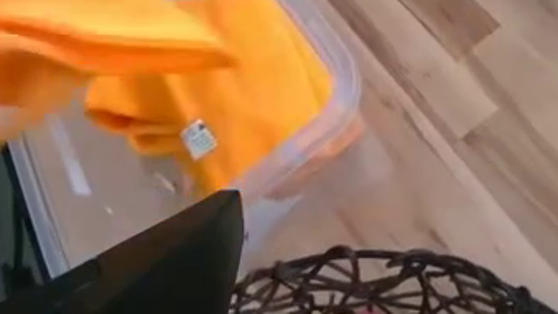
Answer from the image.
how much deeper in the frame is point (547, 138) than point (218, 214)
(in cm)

About 24.4 cm.

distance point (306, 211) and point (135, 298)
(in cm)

My estimate is 33.7 cm.

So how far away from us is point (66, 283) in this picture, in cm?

7.4 cm.

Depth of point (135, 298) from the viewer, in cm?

Depth: 7.3 cm.

